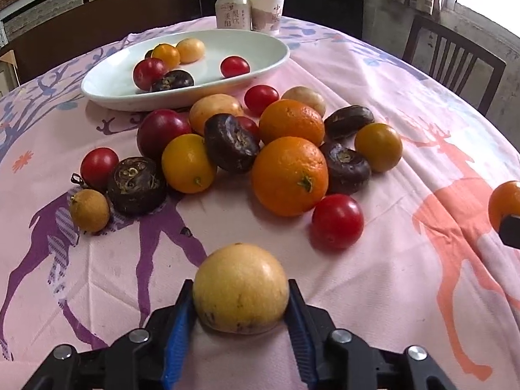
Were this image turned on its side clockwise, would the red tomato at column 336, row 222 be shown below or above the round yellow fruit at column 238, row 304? Below
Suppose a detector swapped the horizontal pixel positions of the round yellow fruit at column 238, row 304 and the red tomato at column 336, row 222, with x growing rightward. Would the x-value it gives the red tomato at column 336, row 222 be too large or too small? Too small
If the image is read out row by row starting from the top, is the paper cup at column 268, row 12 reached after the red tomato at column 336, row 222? No
